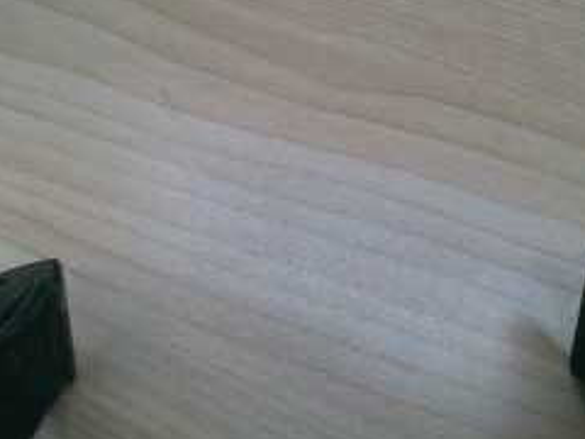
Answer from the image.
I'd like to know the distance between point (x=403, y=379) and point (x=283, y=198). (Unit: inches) 1.7
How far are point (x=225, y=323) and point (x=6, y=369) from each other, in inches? 1.7
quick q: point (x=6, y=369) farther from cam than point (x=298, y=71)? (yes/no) No.
